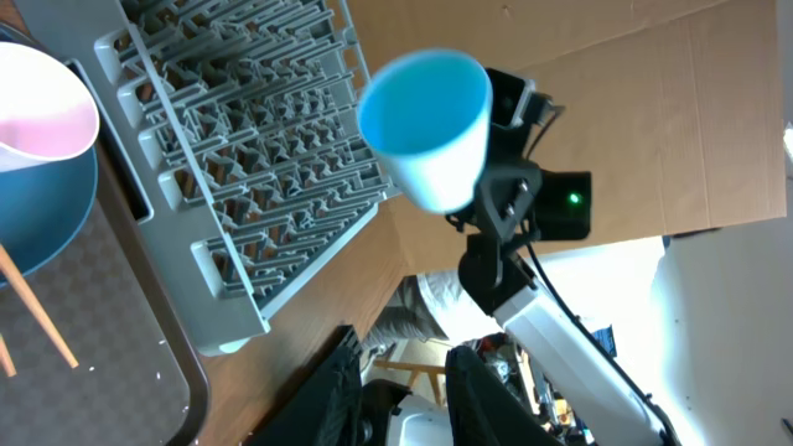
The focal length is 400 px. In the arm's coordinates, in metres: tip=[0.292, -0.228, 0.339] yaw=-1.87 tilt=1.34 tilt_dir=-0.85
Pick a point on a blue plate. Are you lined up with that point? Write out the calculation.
Blue plate: at (47, 192)
Going straight down, the gripper lands: left of the image
Gap right in the image ≈ 0.032 m
Gap up in the image ≈ 0.156 m
Image right, in the arm's axes = (cos(yaw), sin(yaw)) = (cos(-1.87), sin(-1.87)) = (-0.295, -0.956)
Image up, in the arm's axes = (-sin(yaw), cos(yaw)) = (0.956, -0.295)
Move = gap right × image right + gap up × image up = 0.032 × (-0.295, -0.956) + 0.156 × (0.956, -0.295) = (0.140, -0.077) m
Target = tip + move = (0.292, -0.228) + (0.140, -0.077) = (0.432, -0.305) m
Length of the move = √(0.140² + (-0.077)²) = 0.160 m
Lined up (within 0.02 m)? 0.160 ≥ 0.02, so no
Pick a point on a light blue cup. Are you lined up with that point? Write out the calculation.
Light blue cup: at (428, 94)
Going straight down, the gripper lands: left of the image
Gap right in the image ≈ 0.054 m
Gap up in the image ≈ 0.148 m
Image right, in the arm's axes = (cos(yaw), sin(yaw)) = (cos(-1.87), sin(-1.87)) = (-0.295, -0.956)
Image up, in the arm's axes = (-sin(yaw), cos(yaw)) = (0.956, -0.295)
Move = gap right × image right + gap up × image up = 0.054 × (-0.295, -0.956) + 0.148 × (0.956, -0.295) = (0.126, -0.095) m
Target = tip + move = (0.292, -0.228) + (0.126, -0.095) = (0.418, -0.323) m
Length of the move = √(0.126² + (-0.095)²) = 0.158 m
Lined up (within 0.02 m)? 0.158 ≥ 0.02, so no
